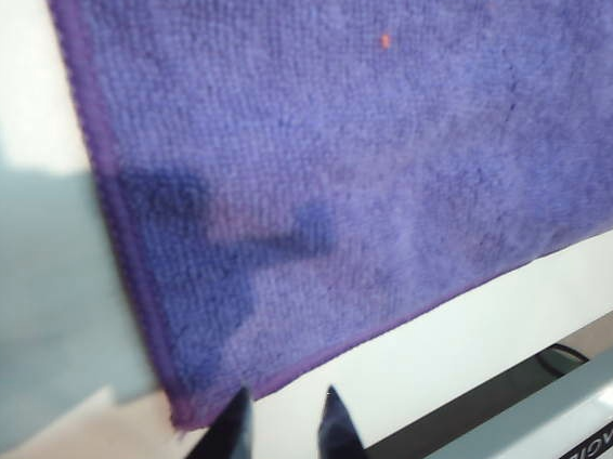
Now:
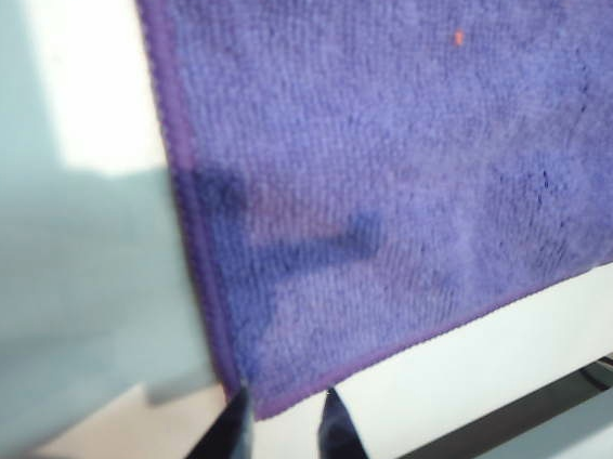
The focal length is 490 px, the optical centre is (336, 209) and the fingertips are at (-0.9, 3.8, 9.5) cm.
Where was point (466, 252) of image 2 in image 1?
[407, 249]
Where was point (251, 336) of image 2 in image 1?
[192, 343]
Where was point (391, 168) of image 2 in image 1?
[325, 169]
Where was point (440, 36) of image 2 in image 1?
[367, 39]
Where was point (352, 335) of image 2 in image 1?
[298, 336]
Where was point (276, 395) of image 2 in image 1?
[221, 401]
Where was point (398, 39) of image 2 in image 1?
[324, 42]
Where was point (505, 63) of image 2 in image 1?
[433, 64]
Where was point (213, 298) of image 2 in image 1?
[149, 306]
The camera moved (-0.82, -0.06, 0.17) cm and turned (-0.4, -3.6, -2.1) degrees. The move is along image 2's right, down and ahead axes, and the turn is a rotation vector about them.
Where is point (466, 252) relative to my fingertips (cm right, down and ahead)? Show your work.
Match in image 1: (407, 249)
Lens distortion: small
Corrected for the turn = (407, 249) rotated by (0.4, 3.6, 2.1) degrees = (437, 249)
Shift in x = 437 - 466 = -29 px
Pixels from centre = 437 - 336 = 101 px
Depth = (focal length × move right - pixels from centre × move ahead) / shift = (490 × (-0.82) - 101 × 0.17) / (-29) = (-401.8 - 17.17) / (-29) = -418.97 / (-29) = 14.4 cm
Right of the camera = (x - centre x) × depth / focal length = (466 - 336) × 14.4 / 490 = 3.8 cm
Down from the camera = (y - centre y) × depth / focal length = (252 - 209) × 14.4 / 490 = 1.3 cm
Offset = (right, down, depth) - fingertips = (3.8, 1.3, 14.4) - (-0.9, 3.8, 9.5) = (4.7, -2.5, 4.9) cm
Between the fingers? no
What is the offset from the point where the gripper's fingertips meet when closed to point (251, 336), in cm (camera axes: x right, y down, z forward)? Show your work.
Match in image 1: (192, 343)
Lens distortion: small
Corrected for the turn = (192, 343) rotated by (0.4, 3.6, 2.1) degrees = (220, 332)
Shift in x = 220 - 251 = -31 px
Pixels from centre = 220 - 336 = -116 px
Depth = (focal length × move right - pixels from centre × move ahead) / shift = (490 × (-0.82) - (-116) × 0.17) / (-31) = (-401.8 - (-19.72)) / (-31) = -382.08 / (-31) = 12.3 cm
Right of the camera = (x - centre x) × depth / focal length = (251 - 336) × 12.3 / 490 = -2.1 cm
Down from the camera = (y - centre y) × depth / focal length = (336 - 209) × 12.3 / 490 = 3.2 cm
Offset = (right, down, depth) - fingertips = (-2.1, 3.2, 12.3) - (-0.9, 3.8, 9.5) = (-1.2, -0.6, 2.8) cm
Between the fingers? no
